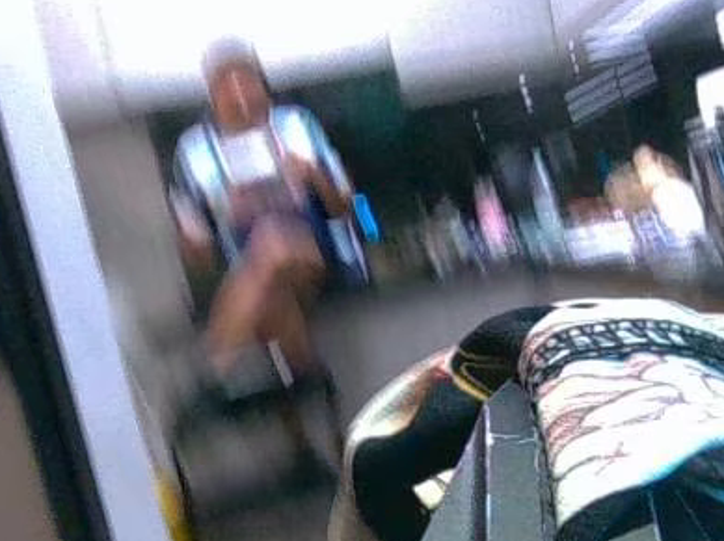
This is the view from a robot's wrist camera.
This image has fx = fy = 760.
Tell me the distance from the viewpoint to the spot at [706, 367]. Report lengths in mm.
85 mm.

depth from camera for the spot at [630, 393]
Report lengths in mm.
81 mm.

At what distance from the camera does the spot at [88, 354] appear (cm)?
96.8 cm.

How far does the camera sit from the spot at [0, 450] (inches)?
35.0 in.

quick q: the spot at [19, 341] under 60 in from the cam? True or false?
True.

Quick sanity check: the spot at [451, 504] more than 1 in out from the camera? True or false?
True.

